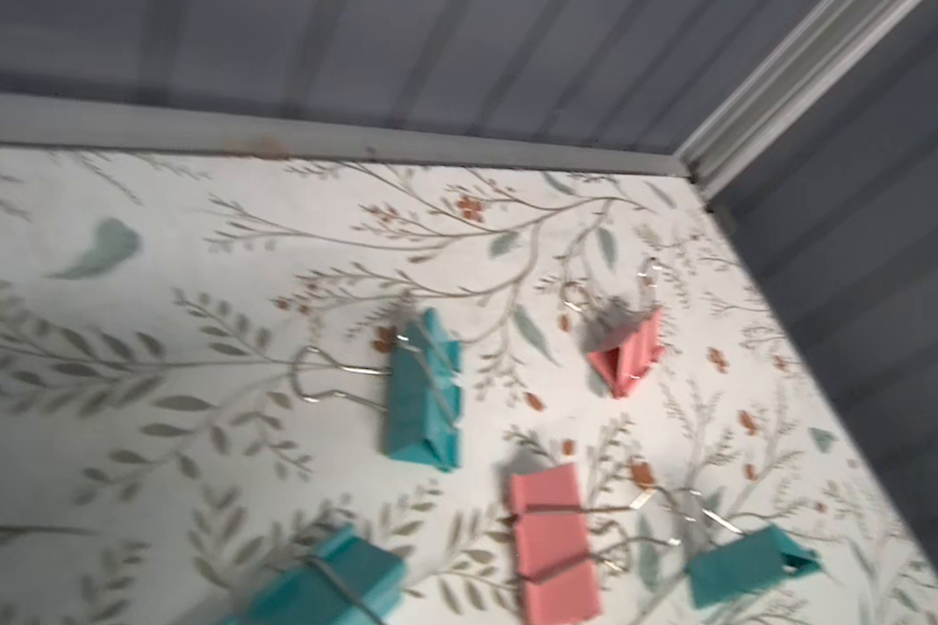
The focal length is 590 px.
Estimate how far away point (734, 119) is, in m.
0.504
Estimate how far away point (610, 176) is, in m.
0.392
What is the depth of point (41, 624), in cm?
13.2
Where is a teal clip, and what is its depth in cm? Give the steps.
Location: (421, 439)
Edges: (421, 462), (429, 309)
Size in pixels = sqrt((429 - 421)^2 + (462 - 309)^2) = 153 px
Real size ≈ 5.1 cm
Distance = focal length * real size / size in pixels = 590 * 5.1 / 153 = 19.7 cm
